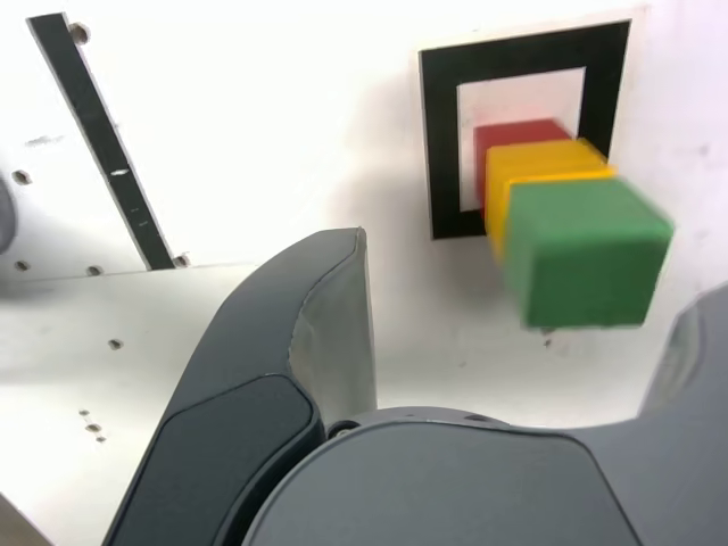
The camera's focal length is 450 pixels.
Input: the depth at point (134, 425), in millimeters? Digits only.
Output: 391
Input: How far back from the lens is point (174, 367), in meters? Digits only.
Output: 0.347
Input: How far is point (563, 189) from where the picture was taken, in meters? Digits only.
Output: 0.155
